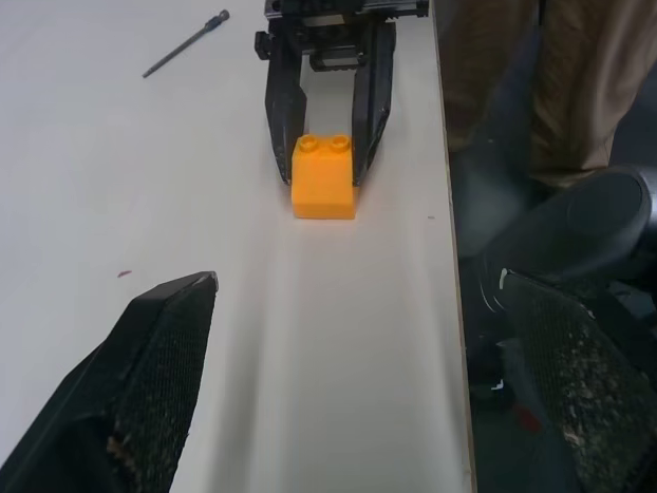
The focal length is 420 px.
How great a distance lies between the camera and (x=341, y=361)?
16.9 centimetres

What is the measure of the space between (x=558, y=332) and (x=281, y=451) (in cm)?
11.2

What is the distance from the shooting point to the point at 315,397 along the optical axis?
162 millimetres

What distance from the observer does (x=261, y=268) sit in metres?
0.20

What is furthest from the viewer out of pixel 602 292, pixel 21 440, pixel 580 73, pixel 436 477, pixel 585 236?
pixel 580 73

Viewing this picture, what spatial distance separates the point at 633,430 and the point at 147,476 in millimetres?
73

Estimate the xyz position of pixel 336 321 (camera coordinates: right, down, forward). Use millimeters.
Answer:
(3, 33, 179)

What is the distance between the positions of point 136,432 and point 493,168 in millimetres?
1002

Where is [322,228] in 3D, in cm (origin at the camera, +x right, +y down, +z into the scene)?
(-0.3, -0.9, 20.9)

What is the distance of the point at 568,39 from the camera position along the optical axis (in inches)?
32.16

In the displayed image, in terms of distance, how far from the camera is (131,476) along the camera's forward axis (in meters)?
0.06

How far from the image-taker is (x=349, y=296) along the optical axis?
18.5cm

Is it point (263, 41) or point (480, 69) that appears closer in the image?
point (263, 41)

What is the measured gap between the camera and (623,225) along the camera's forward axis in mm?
310

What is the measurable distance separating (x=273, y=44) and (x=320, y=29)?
0.03 m

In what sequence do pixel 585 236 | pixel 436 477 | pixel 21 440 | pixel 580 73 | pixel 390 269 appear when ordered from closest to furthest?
pixel 21 440, pixel 436 477, pixel 390 269, pixel 585 236, pixel 580 73

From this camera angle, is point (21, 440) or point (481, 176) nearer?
point (21, 440)

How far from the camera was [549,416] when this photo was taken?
0.08m

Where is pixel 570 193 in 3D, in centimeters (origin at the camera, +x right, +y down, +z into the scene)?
(20.8, -4.5, 35.5)

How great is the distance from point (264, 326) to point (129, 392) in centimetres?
12.3

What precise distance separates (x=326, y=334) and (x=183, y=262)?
0.08 meters

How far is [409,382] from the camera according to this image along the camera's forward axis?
16.1cm

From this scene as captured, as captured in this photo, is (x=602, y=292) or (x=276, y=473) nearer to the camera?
(x=602, y=292)
